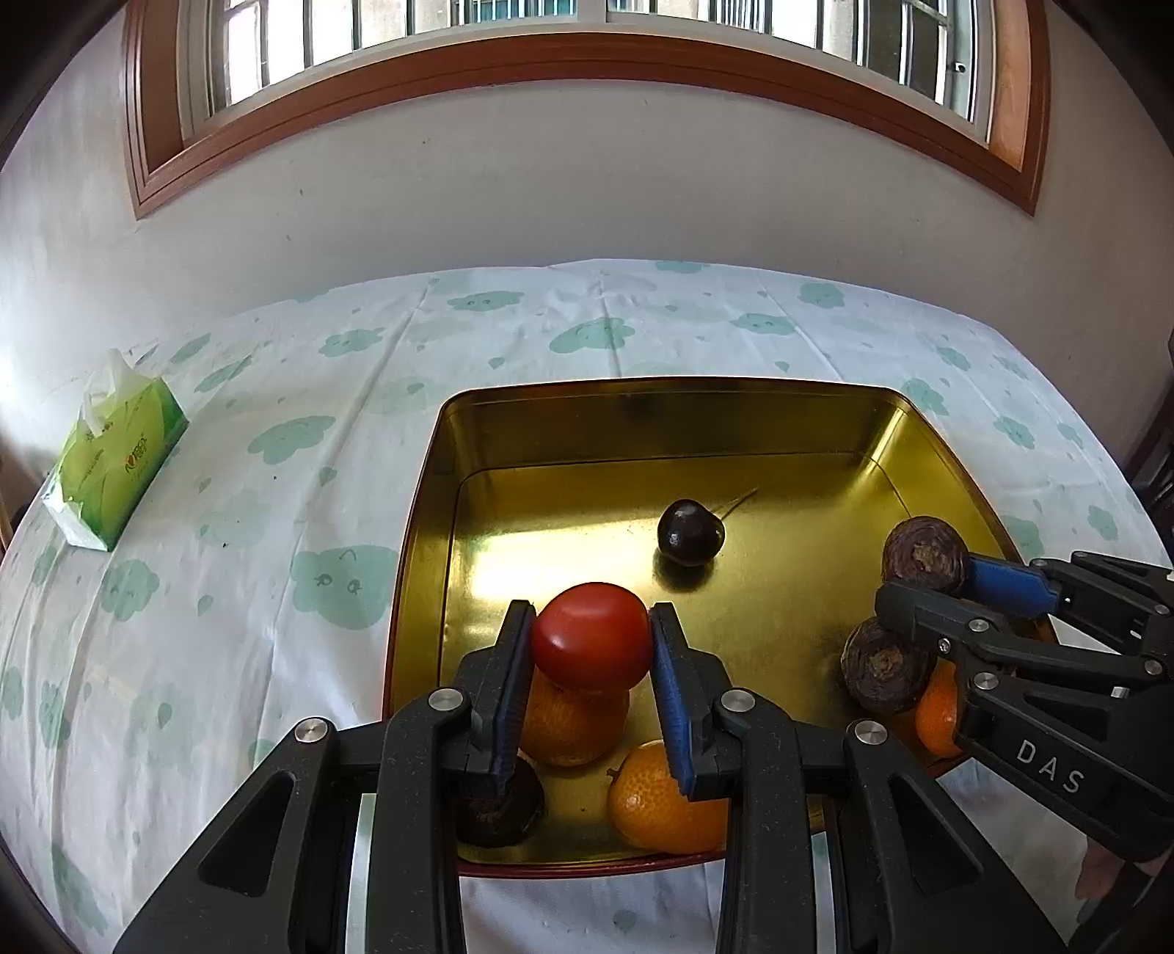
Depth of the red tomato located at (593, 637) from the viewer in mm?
101
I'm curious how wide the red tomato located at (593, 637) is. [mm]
29
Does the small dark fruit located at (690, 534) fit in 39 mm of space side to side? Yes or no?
yes
